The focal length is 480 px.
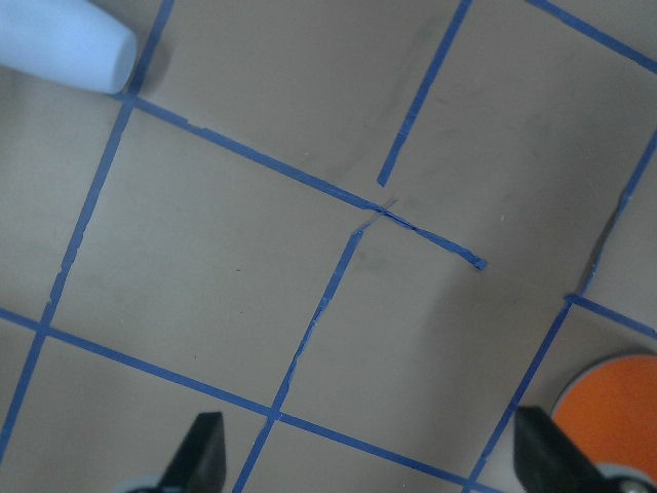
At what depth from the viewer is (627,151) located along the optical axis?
0.476 metres

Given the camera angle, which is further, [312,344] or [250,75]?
[312,344]

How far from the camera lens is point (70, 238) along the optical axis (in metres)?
0.453

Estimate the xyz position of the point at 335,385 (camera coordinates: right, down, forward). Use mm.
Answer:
(6, 144, 500)

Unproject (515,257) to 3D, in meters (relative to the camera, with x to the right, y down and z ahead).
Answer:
(0.191, 0.009, 0.488)

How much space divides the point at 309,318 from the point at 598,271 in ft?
1.004

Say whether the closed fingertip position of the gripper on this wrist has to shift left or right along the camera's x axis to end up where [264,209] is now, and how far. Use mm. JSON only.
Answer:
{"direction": "left", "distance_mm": 75}

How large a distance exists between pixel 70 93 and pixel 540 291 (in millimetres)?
495

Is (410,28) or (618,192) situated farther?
(618,192)

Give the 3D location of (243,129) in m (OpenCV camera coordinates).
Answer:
(-0.080, -0.111, 0.446)

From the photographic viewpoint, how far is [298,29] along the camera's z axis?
1.422 feet

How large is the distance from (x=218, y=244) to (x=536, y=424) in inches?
14.76

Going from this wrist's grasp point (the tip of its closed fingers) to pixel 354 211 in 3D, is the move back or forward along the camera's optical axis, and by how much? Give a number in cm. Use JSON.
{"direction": "forward", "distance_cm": 30.7}

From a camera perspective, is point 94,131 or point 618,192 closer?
point 94,131

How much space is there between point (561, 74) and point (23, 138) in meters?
0.508

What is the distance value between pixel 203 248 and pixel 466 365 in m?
0.298

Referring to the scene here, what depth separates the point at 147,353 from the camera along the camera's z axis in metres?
0.479

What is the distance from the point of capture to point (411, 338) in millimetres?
496

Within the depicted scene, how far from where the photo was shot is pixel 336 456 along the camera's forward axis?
51.5cm

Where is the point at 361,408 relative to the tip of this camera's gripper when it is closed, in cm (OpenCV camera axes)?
(2.2, 11.2, 34.6)

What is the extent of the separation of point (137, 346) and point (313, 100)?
0.977 feet

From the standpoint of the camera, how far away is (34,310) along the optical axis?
0.463m

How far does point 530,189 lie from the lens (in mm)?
476

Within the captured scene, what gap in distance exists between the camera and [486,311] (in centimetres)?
49.7

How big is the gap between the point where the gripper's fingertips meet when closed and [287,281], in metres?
0.321
